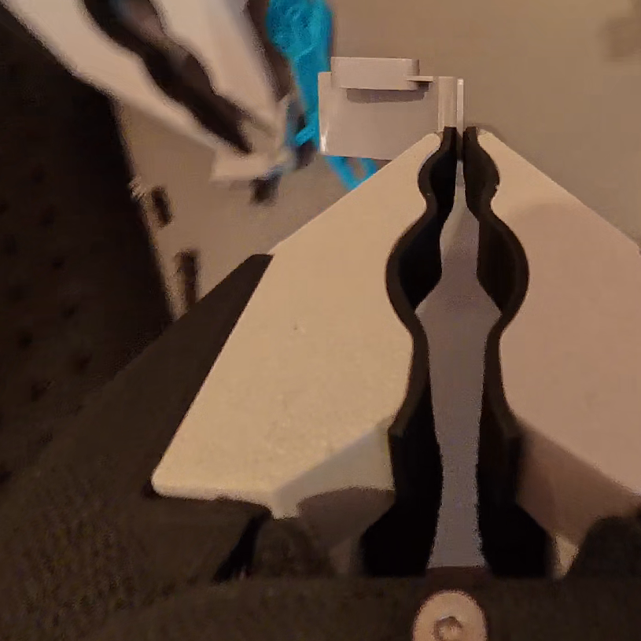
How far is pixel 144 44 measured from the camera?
23.3 cm

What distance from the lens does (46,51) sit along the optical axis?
0.235 m

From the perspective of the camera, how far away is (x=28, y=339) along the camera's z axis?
28.1cm

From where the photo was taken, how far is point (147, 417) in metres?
0.079

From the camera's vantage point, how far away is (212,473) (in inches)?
2.87

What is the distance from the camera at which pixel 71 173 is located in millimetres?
284

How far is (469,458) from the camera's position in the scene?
193mm

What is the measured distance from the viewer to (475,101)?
20.0 centimetres

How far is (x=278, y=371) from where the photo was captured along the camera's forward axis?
81mm
